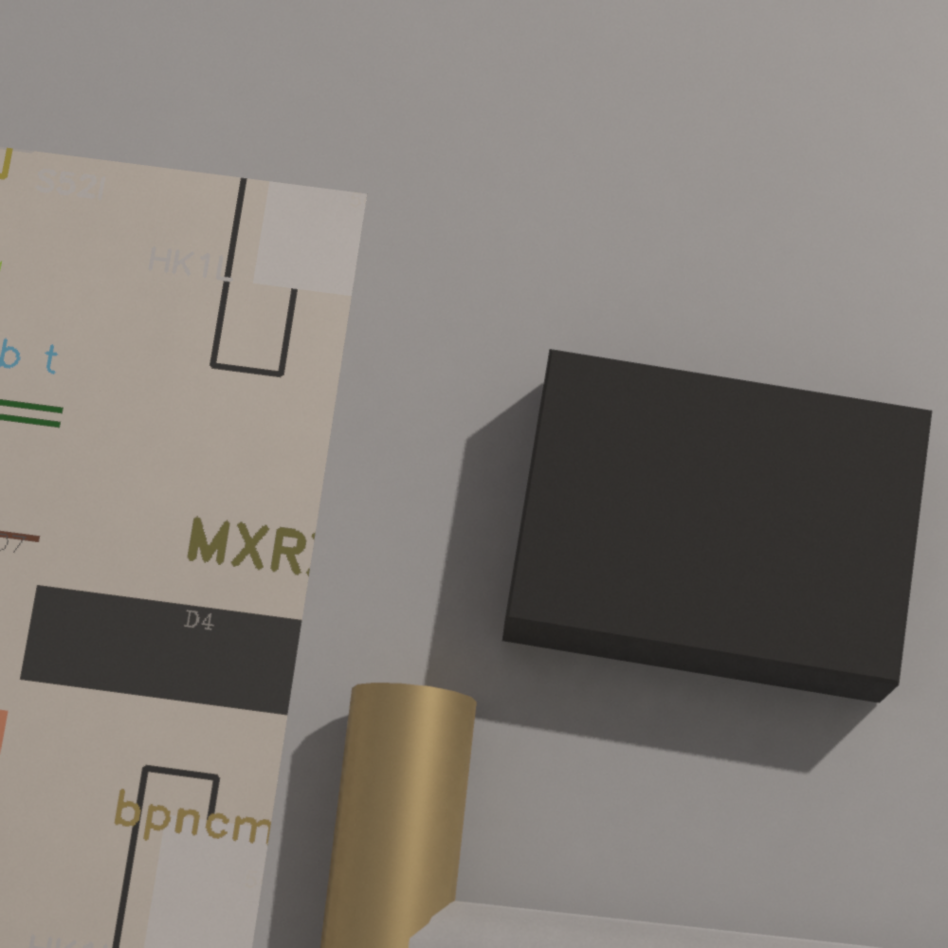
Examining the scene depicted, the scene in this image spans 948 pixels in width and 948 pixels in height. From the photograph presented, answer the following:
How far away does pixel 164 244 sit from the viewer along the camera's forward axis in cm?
56.2

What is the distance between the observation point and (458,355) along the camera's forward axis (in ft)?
1.824

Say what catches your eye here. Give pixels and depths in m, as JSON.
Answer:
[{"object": "box", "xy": [720, 526], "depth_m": 0.521}]

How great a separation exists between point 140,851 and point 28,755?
0.033 metres

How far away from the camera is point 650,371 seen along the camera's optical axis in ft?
1.736

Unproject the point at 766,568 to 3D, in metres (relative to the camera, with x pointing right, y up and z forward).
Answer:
(0.062, -0.020, 0.518)

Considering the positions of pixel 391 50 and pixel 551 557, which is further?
pixel 391 50

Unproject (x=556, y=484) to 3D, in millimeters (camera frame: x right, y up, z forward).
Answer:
(18, -2, 522)

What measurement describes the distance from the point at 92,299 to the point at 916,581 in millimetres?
198

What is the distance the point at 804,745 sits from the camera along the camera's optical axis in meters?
0.534

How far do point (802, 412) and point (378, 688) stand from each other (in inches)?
4.31

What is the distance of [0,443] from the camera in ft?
1.801

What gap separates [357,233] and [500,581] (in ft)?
0.290

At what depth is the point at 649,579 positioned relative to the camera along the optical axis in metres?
0.517

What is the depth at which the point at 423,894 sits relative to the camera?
0.501 meters

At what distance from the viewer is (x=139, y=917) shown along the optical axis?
523mm

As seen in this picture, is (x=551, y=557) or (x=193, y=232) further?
(x=193, y=232)
